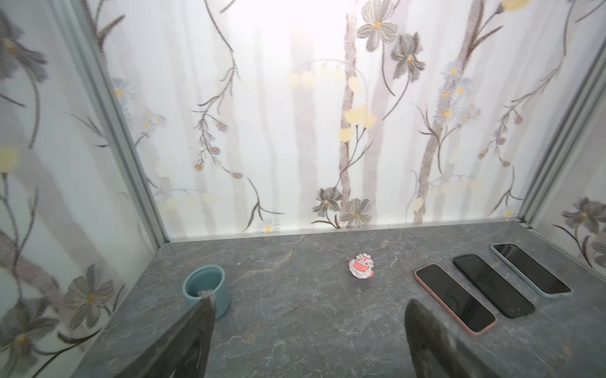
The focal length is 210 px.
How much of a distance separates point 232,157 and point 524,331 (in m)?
0.72

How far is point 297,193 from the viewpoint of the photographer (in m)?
0.64

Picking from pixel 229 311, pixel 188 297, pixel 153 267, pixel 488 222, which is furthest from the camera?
pixel 488 222

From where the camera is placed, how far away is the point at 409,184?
657 millimetres

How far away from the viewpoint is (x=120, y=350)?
0.39 meters

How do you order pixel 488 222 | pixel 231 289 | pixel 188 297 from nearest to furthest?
1. pixel 188 297
2. pixel 231 289
3. pixel 488 222

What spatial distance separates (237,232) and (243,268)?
15.9 centimetres

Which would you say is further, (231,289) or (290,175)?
(290,175)

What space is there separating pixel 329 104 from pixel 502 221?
0.69 m

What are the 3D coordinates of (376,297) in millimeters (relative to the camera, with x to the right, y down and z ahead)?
(161, 222, 466)

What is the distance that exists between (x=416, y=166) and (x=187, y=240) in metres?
0.72

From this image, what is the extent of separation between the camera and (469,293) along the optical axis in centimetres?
46.0

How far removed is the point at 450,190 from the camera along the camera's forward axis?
676 mm

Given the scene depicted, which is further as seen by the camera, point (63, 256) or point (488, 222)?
point (488, 222)

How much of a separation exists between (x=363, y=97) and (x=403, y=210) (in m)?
0.37

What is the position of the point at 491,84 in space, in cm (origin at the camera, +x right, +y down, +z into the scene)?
(50.2, -26.3, 54.7)

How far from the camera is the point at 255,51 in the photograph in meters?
0.48

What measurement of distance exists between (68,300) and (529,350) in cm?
84.3

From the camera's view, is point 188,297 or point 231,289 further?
point 231,289

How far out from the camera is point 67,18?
1.309 ft

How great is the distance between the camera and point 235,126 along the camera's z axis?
0.54 metres

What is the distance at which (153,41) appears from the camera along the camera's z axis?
1.480ft

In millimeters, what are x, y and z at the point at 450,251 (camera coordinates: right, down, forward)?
(408, 161, 575)
